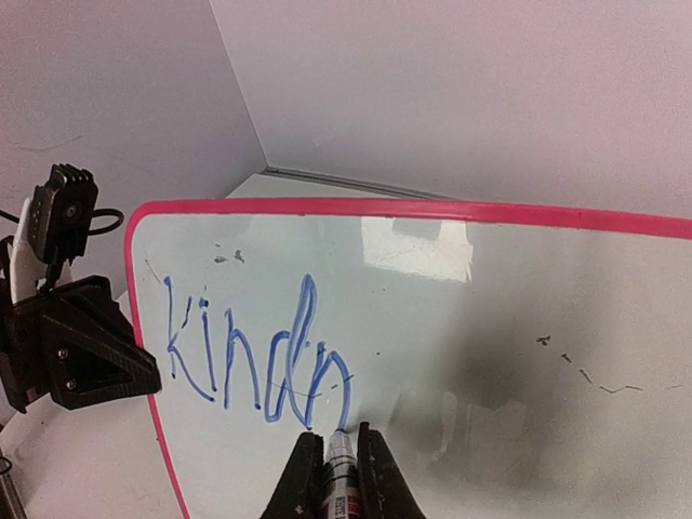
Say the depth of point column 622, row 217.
8.8 cm
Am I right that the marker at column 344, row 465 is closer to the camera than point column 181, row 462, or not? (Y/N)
Y
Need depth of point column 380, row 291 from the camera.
12.2 cm
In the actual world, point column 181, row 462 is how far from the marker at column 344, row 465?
16.8 cm
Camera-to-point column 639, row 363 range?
9.1 cm
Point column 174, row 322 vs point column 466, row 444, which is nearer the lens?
point column 466, row 444
